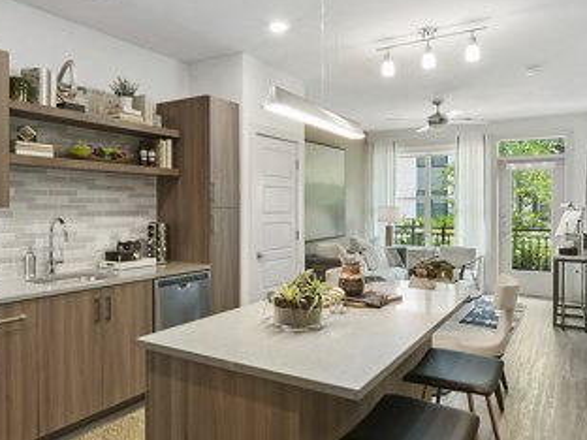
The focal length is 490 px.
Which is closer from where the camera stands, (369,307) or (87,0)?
(369,307)

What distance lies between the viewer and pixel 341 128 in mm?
3016

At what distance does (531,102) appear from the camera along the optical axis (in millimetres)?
6748

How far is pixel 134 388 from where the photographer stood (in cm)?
330

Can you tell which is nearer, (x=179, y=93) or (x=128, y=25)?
(x=128, y=25)

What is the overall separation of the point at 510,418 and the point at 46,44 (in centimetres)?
416

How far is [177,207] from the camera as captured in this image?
419 cm

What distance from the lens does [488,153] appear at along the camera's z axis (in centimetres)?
812

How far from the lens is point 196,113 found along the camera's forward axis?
160 inches

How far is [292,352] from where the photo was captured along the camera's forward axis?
169cm

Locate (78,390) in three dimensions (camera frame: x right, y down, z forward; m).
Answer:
(-1.32, 1.04, 2.92)

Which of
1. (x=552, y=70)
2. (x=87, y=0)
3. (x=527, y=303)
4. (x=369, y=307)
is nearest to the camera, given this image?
(x=369, y=307)

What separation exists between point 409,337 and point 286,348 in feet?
1.64

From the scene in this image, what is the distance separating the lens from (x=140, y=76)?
4.18 metres

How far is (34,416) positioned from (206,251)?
1750 millimetres

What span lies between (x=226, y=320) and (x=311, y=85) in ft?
13.2

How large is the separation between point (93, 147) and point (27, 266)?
99 centimetres

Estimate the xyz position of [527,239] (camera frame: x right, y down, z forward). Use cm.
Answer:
(370, 31, 803)

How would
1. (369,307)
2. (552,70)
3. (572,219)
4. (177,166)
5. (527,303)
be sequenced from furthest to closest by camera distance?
(527,303)
(572,219)
(552,70)
(177,166)
(369,307)

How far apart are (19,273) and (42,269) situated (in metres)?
0.15

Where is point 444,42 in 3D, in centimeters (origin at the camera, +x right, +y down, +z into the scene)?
(128, -152, 423)

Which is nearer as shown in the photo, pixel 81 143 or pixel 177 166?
pixel 81 143

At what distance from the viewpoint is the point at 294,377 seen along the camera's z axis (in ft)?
4.77
